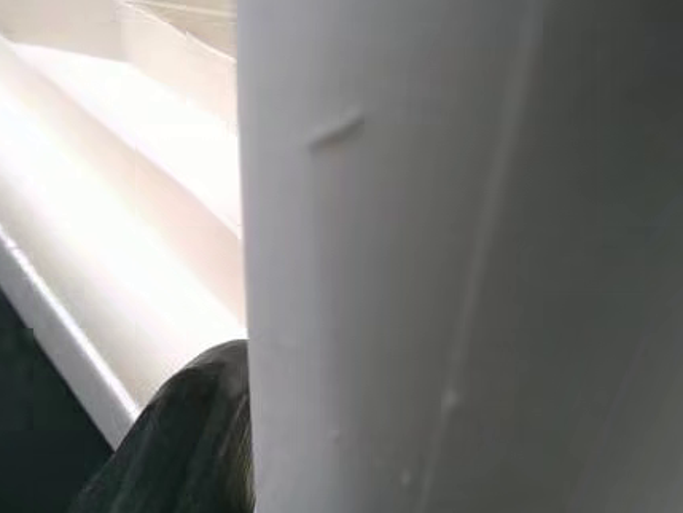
Question: From the camera, how far is point (185, 376), in mm?
Answer: 73

Question: From the camera, how far is point (371, 10), in mm?
Answer: 43

Question: From the camera, how far is point (214, 435), in mm?
Answer: 65

